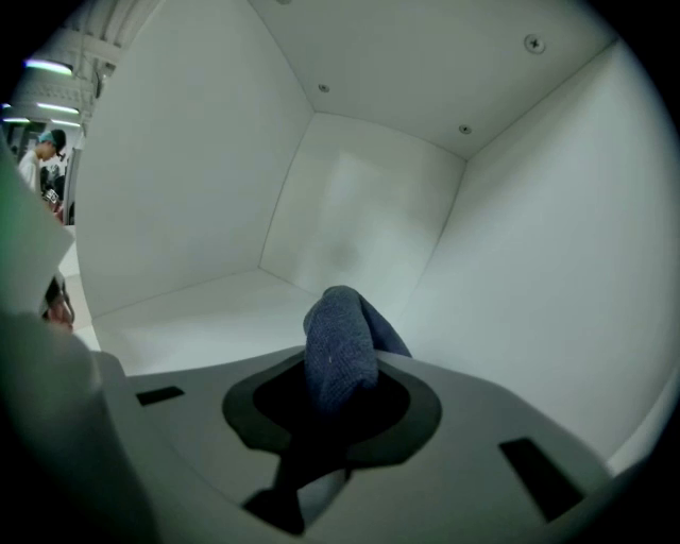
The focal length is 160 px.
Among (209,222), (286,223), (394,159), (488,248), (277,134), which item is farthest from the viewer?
(286,223)

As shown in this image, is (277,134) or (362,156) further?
(362,156)

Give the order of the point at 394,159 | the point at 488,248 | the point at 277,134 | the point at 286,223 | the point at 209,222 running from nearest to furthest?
the point at 488,248
the point at 209,222
the point at 277,134
the point at 394,159
the point at 286,223

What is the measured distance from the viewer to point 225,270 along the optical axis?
201 mm

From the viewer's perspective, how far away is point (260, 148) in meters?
0.158

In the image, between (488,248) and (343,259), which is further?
(343,259)

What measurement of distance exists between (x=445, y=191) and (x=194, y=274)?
343 mm

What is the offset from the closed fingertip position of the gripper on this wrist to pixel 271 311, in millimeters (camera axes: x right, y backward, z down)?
(-77, -82, -1)

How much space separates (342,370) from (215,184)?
0.197 metres

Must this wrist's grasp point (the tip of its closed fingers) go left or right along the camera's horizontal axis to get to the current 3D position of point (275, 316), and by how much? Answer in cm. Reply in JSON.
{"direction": "left", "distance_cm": 7.0}

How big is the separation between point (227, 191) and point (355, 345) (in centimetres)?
19.9

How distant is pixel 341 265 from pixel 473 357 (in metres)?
0.194

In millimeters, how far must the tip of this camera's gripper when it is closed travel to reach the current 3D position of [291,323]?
95

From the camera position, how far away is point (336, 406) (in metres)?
0.067

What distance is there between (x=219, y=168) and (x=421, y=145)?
25.7 cm

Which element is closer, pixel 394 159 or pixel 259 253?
pixel 394 159

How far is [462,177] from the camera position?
17.6cm

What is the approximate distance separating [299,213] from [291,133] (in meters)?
0.122

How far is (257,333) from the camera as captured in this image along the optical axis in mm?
150

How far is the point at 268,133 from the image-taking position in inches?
6.05

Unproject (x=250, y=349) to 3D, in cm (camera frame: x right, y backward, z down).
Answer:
(-8.2, -12.9, 7.3)

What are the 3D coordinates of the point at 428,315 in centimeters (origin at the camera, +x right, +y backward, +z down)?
(9.9, -16.1, 4.9)

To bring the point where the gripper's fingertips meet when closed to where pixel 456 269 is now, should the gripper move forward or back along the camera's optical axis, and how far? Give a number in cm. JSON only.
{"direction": "forward", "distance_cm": 3.5}

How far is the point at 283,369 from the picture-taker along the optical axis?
7.4 cm

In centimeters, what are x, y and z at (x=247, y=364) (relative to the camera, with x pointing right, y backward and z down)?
(-4.8, -7.0, 4.9)

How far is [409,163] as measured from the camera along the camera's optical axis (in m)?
0.192

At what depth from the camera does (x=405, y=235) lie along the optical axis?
8.42 inches
